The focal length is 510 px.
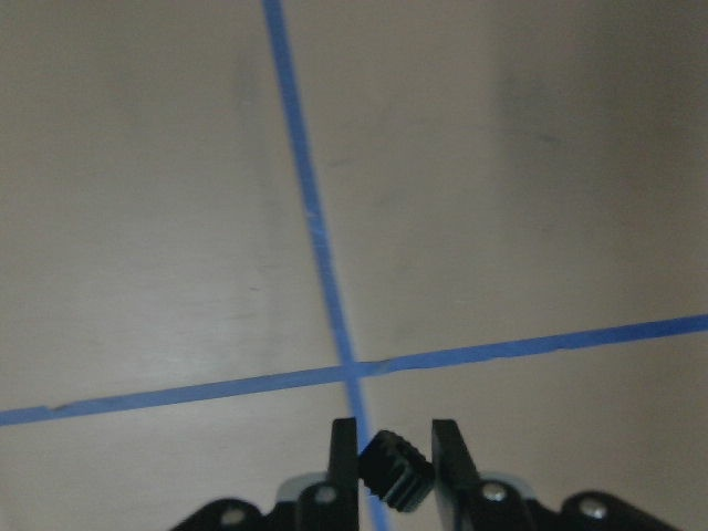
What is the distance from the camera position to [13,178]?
291 mm

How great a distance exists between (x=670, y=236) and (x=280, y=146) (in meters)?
0.22

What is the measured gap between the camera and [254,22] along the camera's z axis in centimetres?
26.7

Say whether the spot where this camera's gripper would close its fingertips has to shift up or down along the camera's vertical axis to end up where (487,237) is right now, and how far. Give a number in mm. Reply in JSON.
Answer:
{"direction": "up", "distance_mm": 73}

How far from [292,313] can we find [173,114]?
5.05 inches

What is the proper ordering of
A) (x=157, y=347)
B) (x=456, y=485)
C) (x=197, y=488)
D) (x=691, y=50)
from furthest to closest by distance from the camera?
(x=197, y=488) > (x=157, y=347) > (x=691, y=50) > (x=456, y=485)

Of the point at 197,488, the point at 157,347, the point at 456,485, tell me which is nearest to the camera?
the point at 456,485

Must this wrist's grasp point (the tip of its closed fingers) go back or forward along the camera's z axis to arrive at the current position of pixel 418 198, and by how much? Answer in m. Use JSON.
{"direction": "forward", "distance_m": 0.123}

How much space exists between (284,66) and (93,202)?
13.3 cm

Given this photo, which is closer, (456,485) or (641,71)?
(456,485)

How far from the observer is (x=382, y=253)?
29.1 centimetres

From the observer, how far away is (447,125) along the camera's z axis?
0.27 m

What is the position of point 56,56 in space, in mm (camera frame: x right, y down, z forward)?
(-161, -112, 275)

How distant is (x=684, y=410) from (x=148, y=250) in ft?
1.07

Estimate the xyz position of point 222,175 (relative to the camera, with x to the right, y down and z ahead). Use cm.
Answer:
(-7.4, -5.0, 28.5)

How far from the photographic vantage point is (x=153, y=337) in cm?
30.8

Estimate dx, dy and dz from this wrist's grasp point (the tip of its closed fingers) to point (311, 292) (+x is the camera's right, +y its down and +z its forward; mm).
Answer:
(-38, -42, 138)

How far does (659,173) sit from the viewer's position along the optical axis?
27.4cm

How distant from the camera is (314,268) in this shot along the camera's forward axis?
0.29 m

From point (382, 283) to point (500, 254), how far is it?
0.07 m

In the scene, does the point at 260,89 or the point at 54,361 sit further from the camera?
the point at 54,361

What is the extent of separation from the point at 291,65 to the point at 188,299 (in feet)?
0.47

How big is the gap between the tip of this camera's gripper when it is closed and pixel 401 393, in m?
0.15

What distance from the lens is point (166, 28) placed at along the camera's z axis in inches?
10.61

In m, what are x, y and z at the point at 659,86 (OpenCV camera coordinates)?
(0.157, -0.092, 0.265)

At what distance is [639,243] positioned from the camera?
28.3 cm
